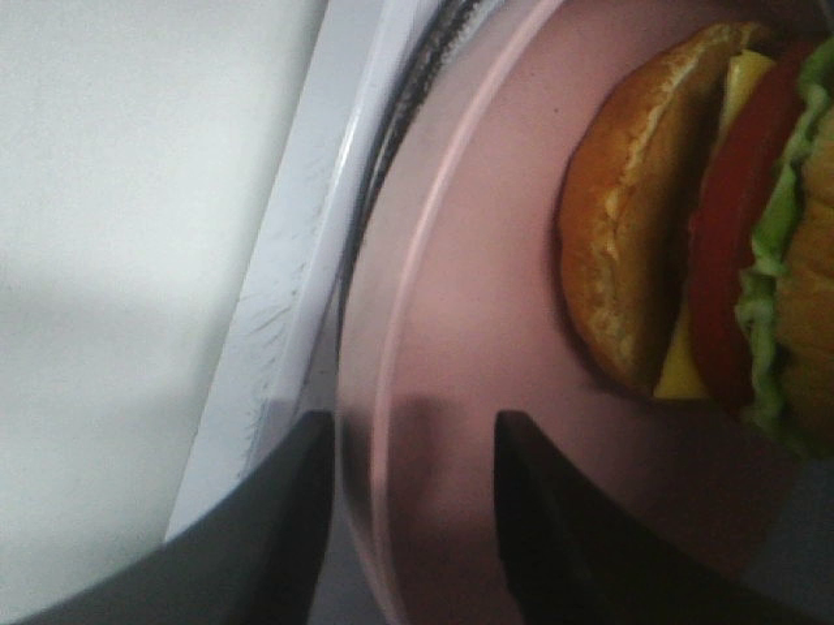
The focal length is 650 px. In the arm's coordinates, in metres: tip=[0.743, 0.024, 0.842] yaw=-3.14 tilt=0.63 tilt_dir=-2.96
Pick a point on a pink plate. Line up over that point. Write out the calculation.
Pink plate: at (459, 337)
Spot straight below the gripper: (325, 392)
Gap right in the picture ≈ 0.033 m
Gap up in the picture ≈ 0.009 m
Picture right, in the arm's axes = (cos(yaw), sin(yaw)) = (cos(-3.14), sin(-3.14)) = (-1.000, -0.002)
Picture up, in the arm's axes = (-sin(yaw), cos(yaw)) = (0.002, -1.000)
Move = gap right * picture right + gap up * picture up = 0.033 * (-1.000, -0.002) + 0.009 * (0.002, -1.000) = (-0.033, -0.009) m
Target = tip + move = (0.743, 0.024) + (-0.033, -0.009) = (0.710, 0.015) m
Distance to move = sqrt((-0.033)^2 + (-0.009)^2) = 0.034 m
Lined up to begin with (within 0.02 m)? 0.034 >= 0.02, so no
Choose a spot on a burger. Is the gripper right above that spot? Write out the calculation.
Burger: at (717, 305)
Spot straight below the gripper: (325, 392)
Gap right in the picture ≈ 0.061 m
Gap up in the picture ≈ 0.024 m
Picture right, in the arm's axes = (cos(yaw), sin(yaw)) = (cos(-3.14), sin(-3.14)) = (-1.000, -0.002)
Picture up, in the arm's axes = (-sin(yaw), cos(yaw)) = (0.002, -1.000)
Move = gap right * picture right + gap up * picture up = 0.061 * (-1.000, -0.002) + 0.024 * (0.002, -1.000) = (-0.061, -0.024) m
Target = tip + move = (0.743, 0.024) + (-0.061, -0.024) = (0.682, 0.000) m
Distance to move = sqrt((-0.061)^2 + (-0.024)^2) = 0.066 m
Lined up (within 0.02 m)? 0.066 >= 0.02, so no
